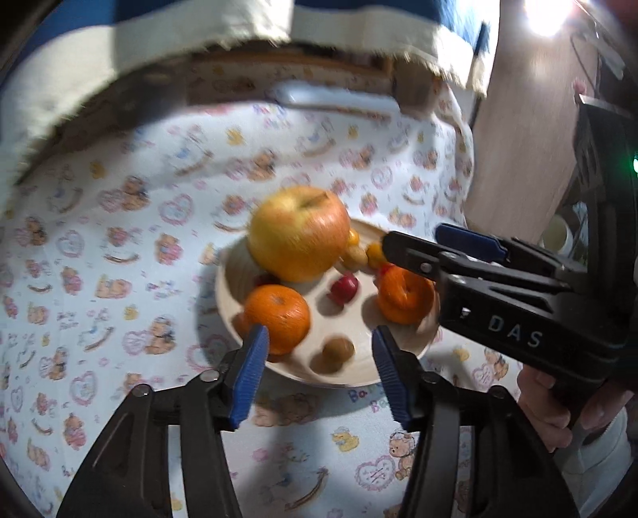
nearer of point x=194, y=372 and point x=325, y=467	point x=325, y=467
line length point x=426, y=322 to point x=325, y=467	140 mm
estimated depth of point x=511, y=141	266 mm
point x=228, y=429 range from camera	64 mm
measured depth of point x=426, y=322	191 mm
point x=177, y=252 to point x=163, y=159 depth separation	61 mm
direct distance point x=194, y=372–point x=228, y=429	114 mm
